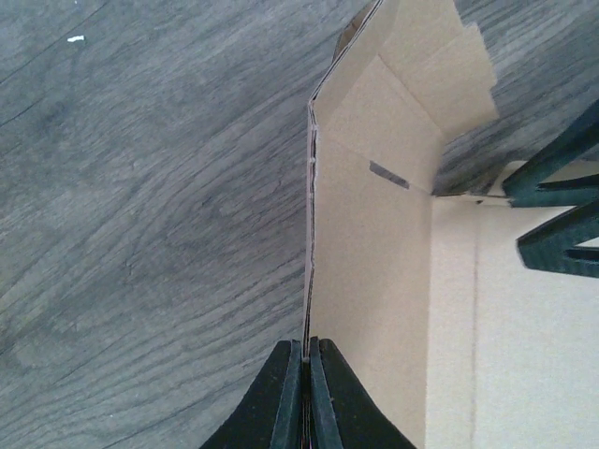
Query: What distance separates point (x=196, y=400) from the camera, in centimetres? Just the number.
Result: 25.0
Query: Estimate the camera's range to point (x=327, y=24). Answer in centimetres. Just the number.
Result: 24.6
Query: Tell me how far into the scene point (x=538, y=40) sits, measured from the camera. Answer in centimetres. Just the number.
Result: 22.3
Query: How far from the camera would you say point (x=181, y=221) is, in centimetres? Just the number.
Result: 25.7
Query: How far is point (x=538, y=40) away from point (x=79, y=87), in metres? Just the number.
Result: 0.320
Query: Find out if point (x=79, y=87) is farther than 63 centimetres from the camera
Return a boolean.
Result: False
